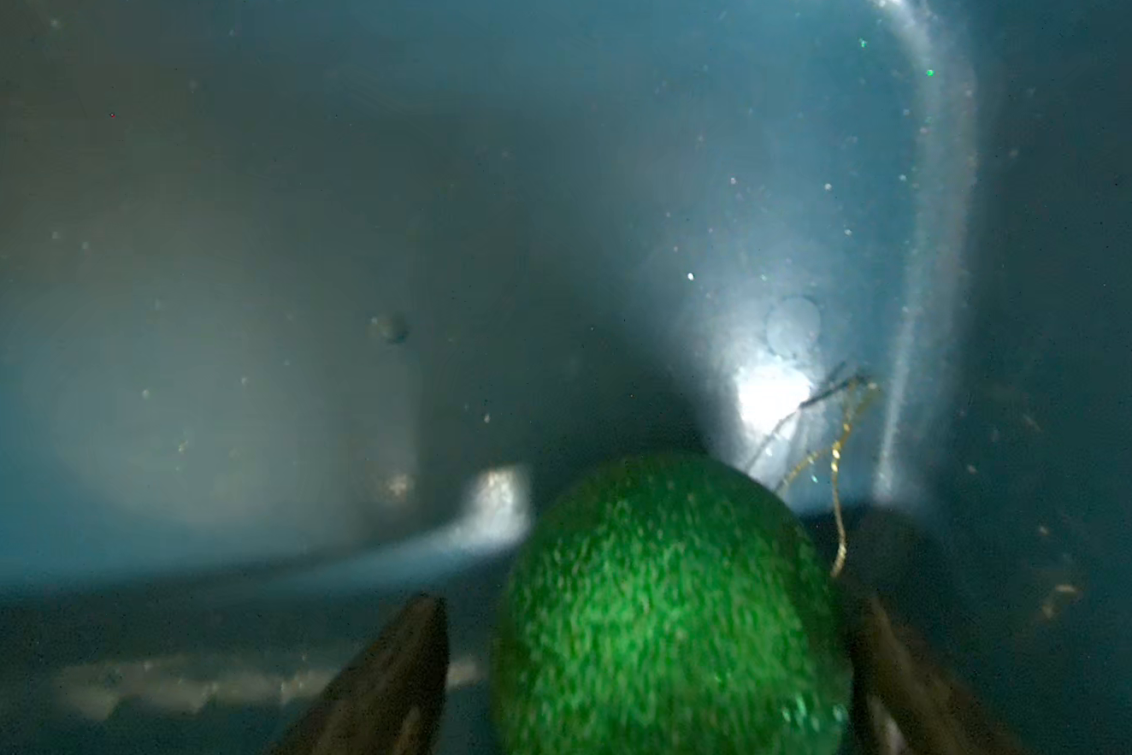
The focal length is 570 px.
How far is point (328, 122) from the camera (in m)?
0.10
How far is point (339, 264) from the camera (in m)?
0.10
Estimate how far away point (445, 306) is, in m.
0.11
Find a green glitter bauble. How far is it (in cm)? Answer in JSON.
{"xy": [672, 669], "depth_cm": 7.5}
